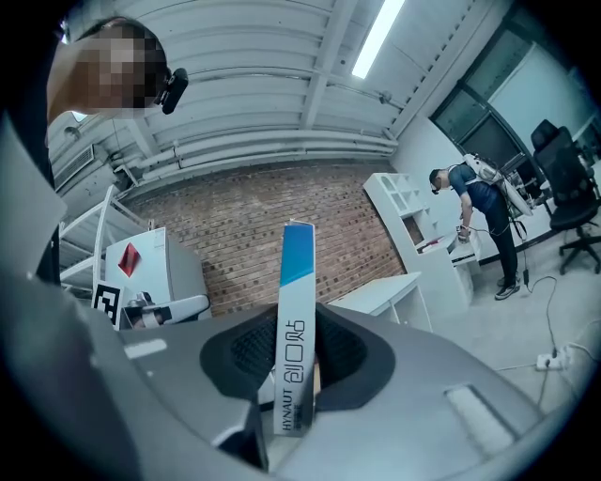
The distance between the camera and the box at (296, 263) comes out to ten centimetres.
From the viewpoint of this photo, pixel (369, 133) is two hundred twenty-five centimetres away.
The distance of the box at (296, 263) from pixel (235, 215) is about one hundred forty-seven centimetres.
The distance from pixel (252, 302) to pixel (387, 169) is three hundred eleven centimetres.
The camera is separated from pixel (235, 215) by one hundred thirty-nine centimetres.
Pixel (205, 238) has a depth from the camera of one hundred twenty-three centimetres.
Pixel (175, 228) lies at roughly one hundred eighteen centimetres from the camera.
